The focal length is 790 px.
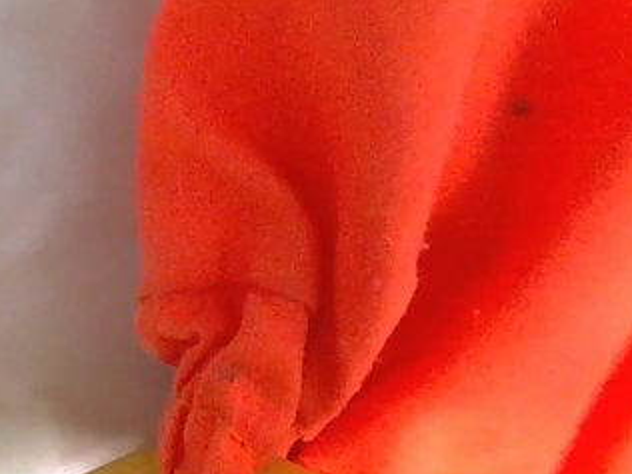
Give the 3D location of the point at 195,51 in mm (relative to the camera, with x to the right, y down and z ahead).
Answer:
(-13, -20, 85)

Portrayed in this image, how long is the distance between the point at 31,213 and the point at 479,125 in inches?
2.26

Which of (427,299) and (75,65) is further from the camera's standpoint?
(427,299)

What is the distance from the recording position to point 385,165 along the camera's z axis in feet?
0.290

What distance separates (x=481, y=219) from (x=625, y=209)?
0.059ft

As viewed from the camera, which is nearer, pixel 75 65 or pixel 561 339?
pixel 75 65

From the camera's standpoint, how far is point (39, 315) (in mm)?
91

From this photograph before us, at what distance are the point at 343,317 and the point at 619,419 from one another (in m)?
0.062

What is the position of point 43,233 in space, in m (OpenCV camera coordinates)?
(-0.032, 0.000, 0.088)

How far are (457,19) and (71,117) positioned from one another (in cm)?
4.4

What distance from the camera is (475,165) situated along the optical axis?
0.350 feet

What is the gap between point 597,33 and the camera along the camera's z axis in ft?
0.345

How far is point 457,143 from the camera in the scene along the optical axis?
10.4 cm

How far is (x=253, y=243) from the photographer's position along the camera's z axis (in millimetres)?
88

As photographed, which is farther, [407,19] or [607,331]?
[607,331]

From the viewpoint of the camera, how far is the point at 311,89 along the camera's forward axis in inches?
3.41

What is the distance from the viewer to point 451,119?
0.092m

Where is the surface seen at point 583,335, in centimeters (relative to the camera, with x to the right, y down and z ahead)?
(3.5, 1.3, 11.2)

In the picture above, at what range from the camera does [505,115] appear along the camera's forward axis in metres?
0.106

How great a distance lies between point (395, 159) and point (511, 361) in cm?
3.6
